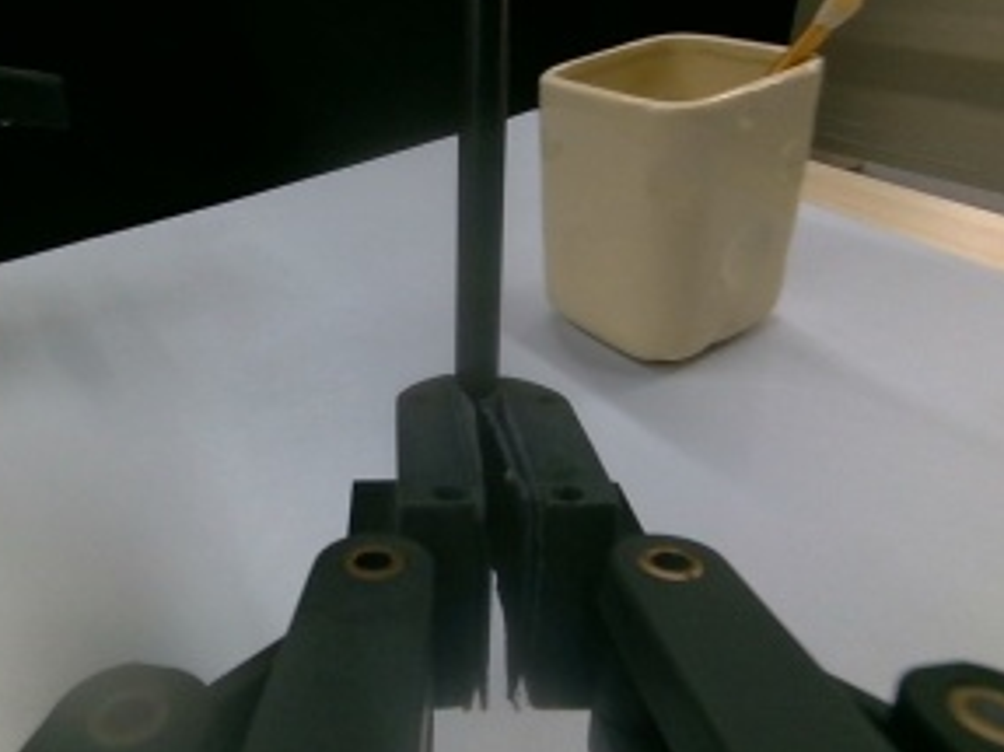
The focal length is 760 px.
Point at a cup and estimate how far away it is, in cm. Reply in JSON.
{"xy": [673, 124], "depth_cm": 25.2}
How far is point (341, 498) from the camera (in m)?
0.277
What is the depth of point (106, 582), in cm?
25.8
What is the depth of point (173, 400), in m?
0.342
